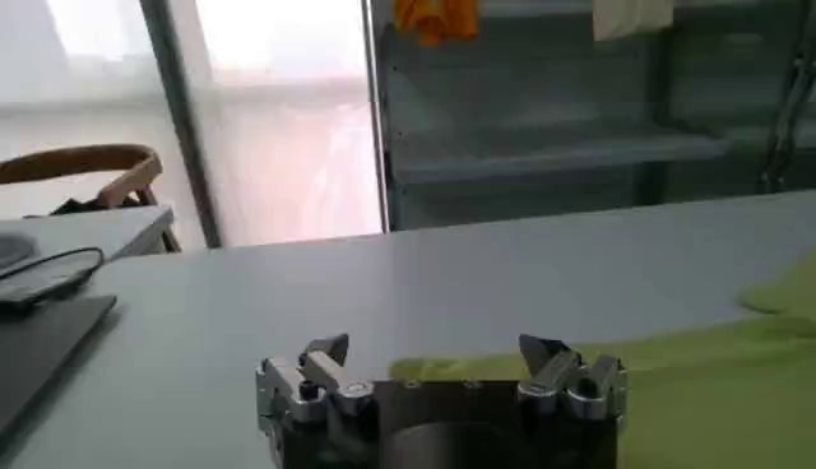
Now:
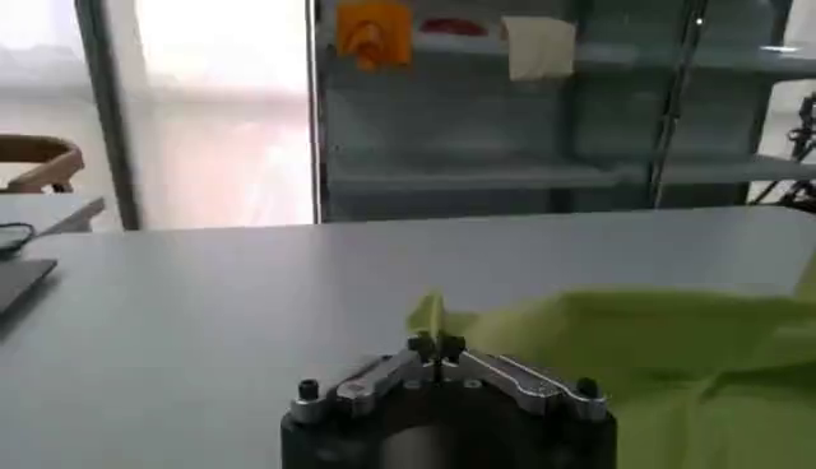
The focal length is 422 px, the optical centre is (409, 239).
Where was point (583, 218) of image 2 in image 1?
[708, 209]
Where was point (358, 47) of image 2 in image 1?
[419, 22]
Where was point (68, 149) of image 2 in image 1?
[147, 155]
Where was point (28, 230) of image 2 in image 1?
[98, 255]
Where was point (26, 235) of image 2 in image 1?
[96, 261]
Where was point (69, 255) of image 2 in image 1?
[132, 285]
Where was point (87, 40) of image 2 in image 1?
[155, 41]
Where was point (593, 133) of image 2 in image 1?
[695, 93]
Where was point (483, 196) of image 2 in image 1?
[562, 174]
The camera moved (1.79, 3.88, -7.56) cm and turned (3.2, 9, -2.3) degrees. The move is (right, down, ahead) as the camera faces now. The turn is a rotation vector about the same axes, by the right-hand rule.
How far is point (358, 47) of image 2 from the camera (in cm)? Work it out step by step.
Same point in image 1: (419, 22)
Lens distortion: small
Corrected for the turn = (419, 22) rotated by (-3.2, -9, 2.3) degrees = (361, 49)
Disparity in x = 361 - 358 = 3 px, too small to triangulate
Depth by eye ~ 100.1 cm
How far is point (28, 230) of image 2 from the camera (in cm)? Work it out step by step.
Same point in image 1: (98, 255)
Lens distortion: small
Corrected for the turn = (98, 255) rotated by (-3.2, -9, 2.3) degrees = (-21, 267)
Disparity in x = -21 - 28 = -49 px
Pixels from centre = -21 - 409 = -430 px
Depth = (focal length * move right - pixels from centre * move ahead) / disparity = (422 * 1.79 - (-430) * (-7.56)) / (-49) = (755.38 - 3250.8) / (-49) = -2495.42 / (-49) = 50.9 cm
